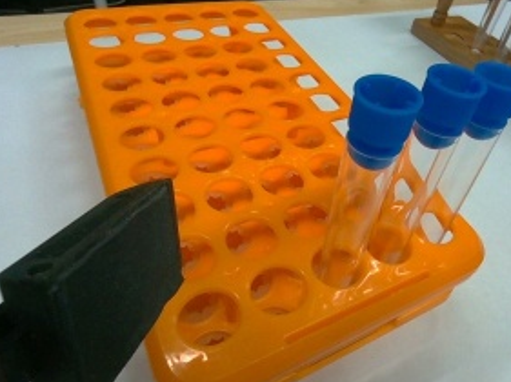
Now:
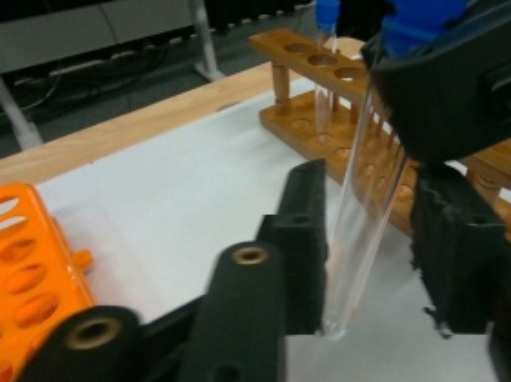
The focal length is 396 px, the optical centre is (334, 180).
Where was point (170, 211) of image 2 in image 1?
[344, 72]
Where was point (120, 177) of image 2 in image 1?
[296, 38]
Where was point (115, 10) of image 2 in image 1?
out of view
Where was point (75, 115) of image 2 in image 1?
hidden
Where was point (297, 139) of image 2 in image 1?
[451, 47]
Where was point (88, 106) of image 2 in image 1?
hidden
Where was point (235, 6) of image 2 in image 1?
out of view
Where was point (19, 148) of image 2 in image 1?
hidden
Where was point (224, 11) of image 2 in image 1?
out of view
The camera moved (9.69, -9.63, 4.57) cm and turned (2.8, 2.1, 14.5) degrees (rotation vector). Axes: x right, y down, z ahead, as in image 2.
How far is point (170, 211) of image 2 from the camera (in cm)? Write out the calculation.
Same point in image 1: (344, 72)
Lens distortion: small
Corrected for the turn = (344, 72) rotated by (-2.8, -2.1, -14.5) degrees = (305, 95)
Disparity in x = 305 − 170 = 135 px
Pixels from centre = 305 − 334 = -29 px
Depth = (focal length × move right − pixels from centre × move ahead) / disparity = (396 × 9.69 − (-29) × 4.57) / 135 = (3837.24 − (-132.53)) / 135 = 3969.77 / 135 = 29.4 cm
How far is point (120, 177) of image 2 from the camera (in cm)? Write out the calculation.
Same point in image 1: (296, 38)
Lens distortion: small
Corrected for the turn = (296, 38) rotated by (-2.8, -2.1, -14.5) degrees = (250, 74)
Disparity in x = 250 − 120 = 130 px
Pixels from centre = 250 − 334 = -84 px
Depth = (focal length × move right − pixels from centre × move ahead) / disparity = (396 × 9.69 − (-84) × 4.57) / 130 = (3837.24 − (-383.88)) / 130 = 4221.12 / 130 = 32.5 cm
